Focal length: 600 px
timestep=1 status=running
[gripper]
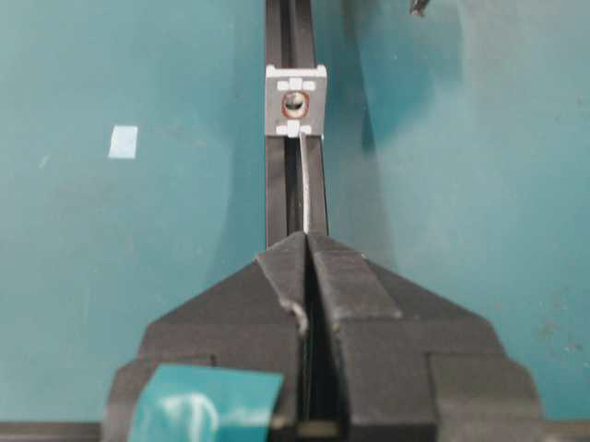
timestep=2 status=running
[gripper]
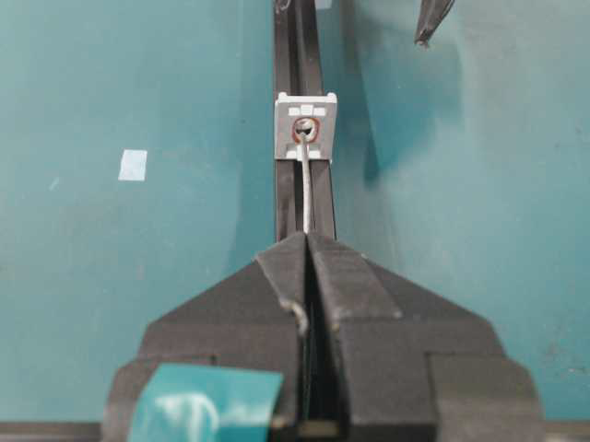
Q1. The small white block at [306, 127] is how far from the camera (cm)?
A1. 20.0 cm

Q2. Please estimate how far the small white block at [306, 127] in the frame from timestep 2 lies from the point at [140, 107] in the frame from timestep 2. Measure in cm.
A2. 11.0 cm

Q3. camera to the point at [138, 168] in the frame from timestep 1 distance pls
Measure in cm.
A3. 24.3 cm

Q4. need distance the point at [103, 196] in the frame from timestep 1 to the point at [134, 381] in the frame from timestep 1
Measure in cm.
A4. 17.3 cm

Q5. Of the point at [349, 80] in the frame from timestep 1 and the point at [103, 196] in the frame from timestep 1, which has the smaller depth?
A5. The point at [103, 196] in the frame from timestep 1

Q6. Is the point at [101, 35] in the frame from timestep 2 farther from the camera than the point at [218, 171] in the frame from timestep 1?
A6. Yes

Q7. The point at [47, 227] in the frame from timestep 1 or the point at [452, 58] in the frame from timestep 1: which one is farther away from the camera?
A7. The point at [452, 58] in the frame from timestep 1

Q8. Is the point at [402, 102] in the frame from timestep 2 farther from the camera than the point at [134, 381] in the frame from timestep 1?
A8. Yes

